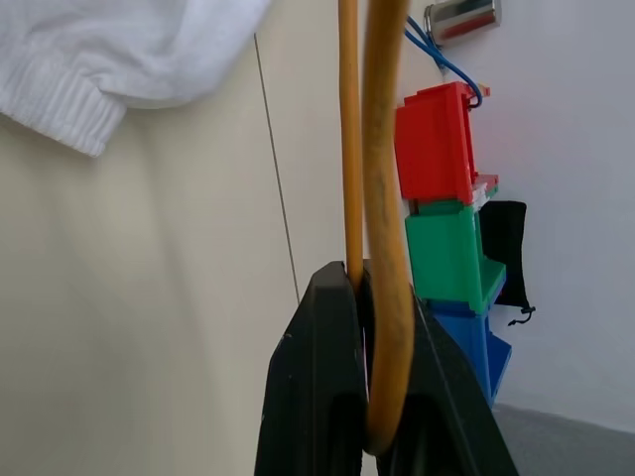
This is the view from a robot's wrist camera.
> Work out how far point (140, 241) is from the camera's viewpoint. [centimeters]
approximately 19.4 centimeters
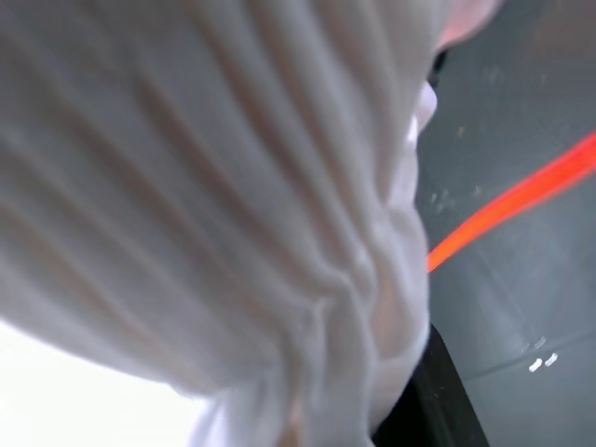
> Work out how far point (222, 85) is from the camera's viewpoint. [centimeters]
approximately 7.4 centimeters
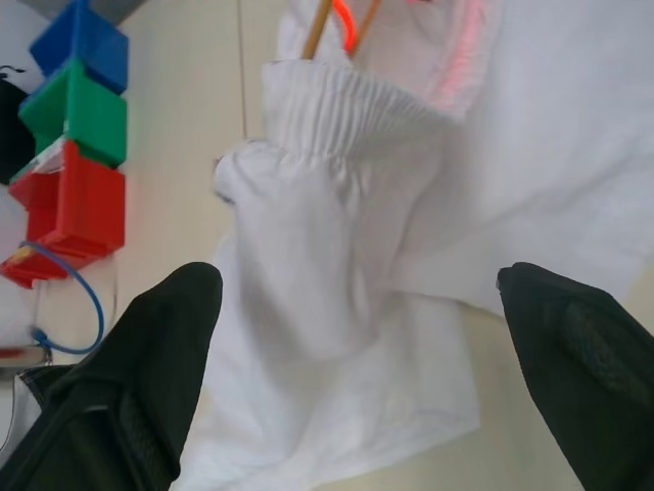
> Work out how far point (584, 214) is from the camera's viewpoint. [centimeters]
approximately 20.9 centimeters
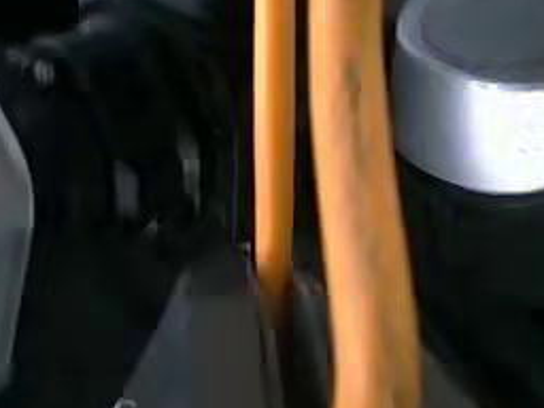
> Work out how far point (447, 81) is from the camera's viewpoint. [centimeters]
approximately 26.3 centimeters
